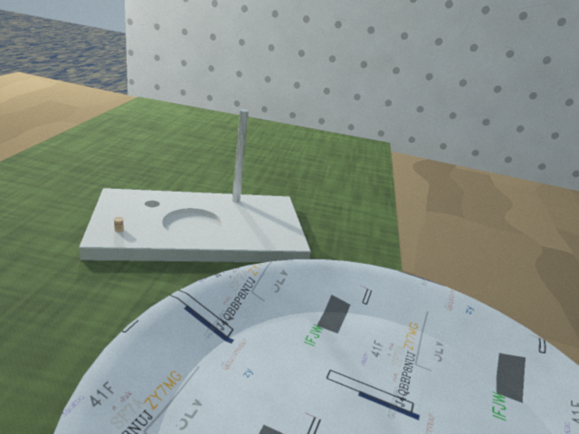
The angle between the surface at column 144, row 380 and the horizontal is 24 deg.
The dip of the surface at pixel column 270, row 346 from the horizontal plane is 0 deg.
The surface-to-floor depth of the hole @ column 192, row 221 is 4 millimetres.
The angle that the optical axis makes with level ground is 28 deg.
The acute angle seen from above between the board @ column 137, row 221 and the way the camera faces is 76 deg.
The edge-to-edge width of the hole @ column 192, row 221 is 37 millimetres.
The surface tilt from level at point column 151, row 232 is 0 deg.
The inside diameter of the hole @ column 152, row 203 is 10 millimetres.
